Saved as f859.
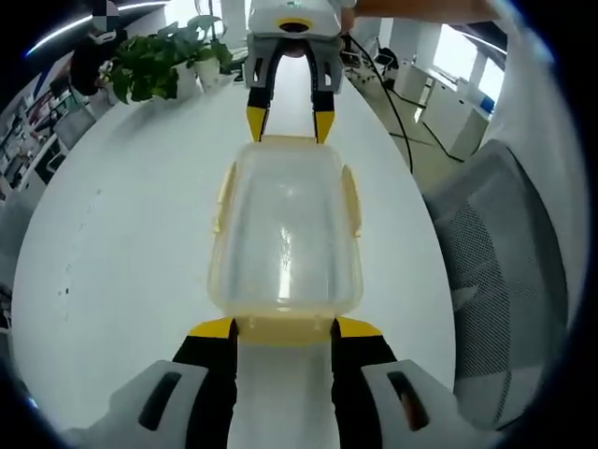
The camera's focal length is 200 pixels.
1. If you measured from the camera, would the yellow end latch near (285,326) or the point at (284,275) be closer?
The yellow end latch near (285,326) is closest.
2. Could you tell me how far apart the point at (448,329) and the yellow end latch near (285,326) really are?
approx 0.22 meters
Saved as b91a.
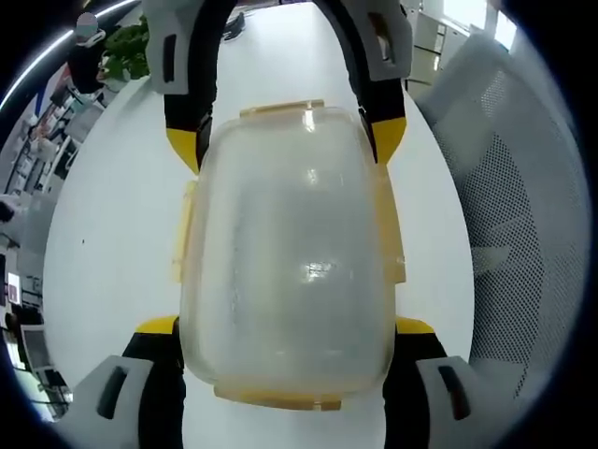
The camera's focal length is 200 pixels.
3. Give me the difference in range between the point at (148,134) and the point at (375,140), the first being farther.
Something like 0.18 meters.
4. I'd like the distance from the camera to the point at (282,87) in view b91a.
The depth is 0.25 meters.
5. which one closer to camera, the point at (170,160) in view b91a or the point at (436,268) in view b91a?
The point at (436,268) in view b91a, I think.
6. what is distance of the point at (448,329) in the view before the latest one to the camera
About 0.17 meters.
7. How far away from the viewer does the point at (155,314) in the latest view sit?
Approximately 0.16 meters.
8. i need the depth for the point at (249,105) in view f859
Looks like 0.18 meters.
